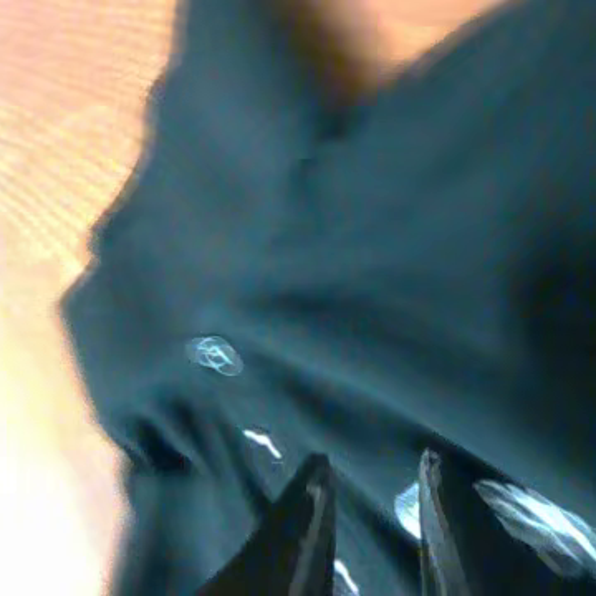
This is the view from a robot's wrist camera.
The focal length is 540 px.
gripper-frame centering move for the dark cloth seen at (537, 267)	3 cm right, then 3 cm up.
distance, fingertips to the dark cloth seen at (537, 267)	6 cm.
